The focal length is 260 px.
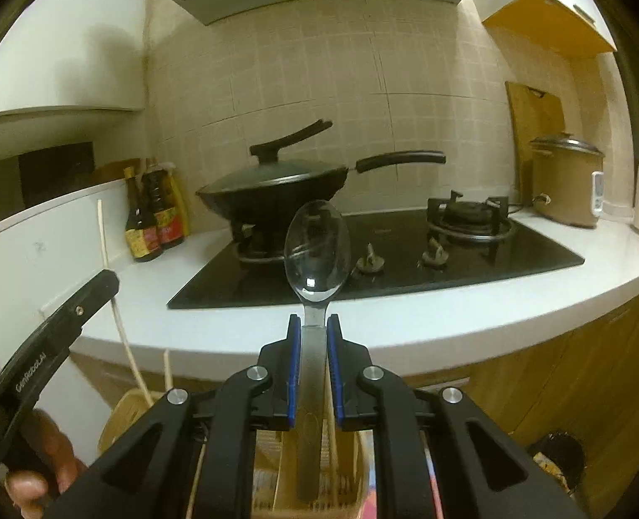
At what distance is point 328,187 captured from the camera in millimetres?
444

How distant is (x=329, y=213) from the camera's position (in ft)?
0.563

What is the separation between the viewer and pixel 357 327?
264 mm

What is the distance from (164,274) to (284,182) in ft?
1.132

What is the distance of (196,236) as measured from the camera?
792mm

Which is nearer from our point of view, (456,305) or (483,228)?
(456,305)

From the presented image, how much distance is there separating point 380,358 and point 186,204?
81.8 centimetres

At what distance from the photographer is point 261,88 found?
2.117ft

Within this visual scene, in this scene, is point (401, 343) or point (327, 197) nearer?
point (401, 343)

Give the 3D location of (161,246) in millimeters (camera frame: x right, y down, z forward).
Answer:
(-465, -38, 656)

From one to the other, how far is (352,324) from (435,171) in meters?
0.655

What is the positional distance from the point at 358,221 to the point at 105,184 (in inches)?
28.43

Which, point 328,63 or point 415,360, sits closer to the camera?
point 415,360

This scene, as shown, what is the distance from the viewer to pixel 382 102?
25.44 inches

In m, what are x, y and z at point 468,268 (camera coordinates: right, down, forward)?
(0.222, 0.012, 0.335)

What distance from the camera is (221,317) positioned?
0.313 m

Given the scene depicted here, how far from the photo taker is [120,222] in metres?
0.582
